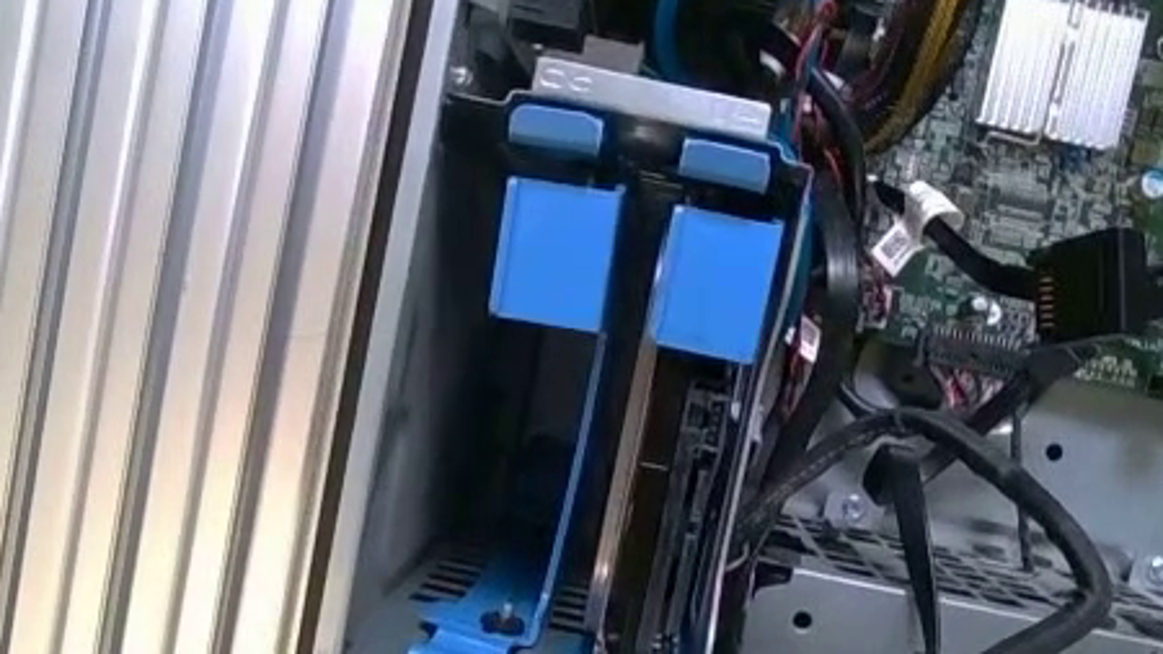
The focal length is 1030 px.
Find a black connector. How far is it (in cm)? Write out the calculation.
Position in the image: (1091, 275)
Opposite edges: (1038, 291), (1149, 279)
Size in pixels = √((1149 − 1038)² + (291 − 279)²) = 112 px
Actual size ≈ 1.4 cm
Depth = focal length × actual size ÷ size in pixels = 1030 × 1.4 ÷ 112 = 12.9 cm
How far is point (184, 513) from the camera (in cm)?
34.9
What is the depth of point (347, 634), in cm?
18.8
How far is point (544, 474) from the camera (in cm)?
33.7
